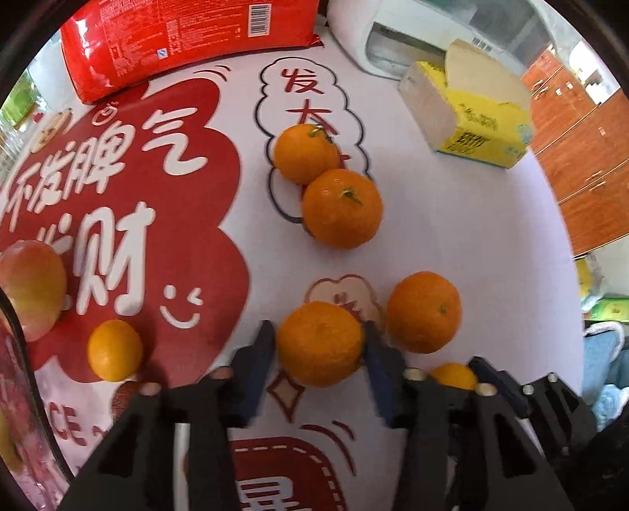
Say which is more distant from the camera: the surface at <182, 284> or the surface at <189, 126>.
the surface at <189, 126>
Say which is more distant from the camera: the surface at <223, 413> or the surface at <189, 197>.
the surface at <189, 197>
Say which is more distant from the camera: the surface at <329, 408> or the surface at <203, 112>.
the surface at <203, 112>
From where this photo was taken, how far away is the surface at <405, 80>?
19.9cm
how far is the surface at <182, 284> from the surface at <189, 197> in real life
5.6cm
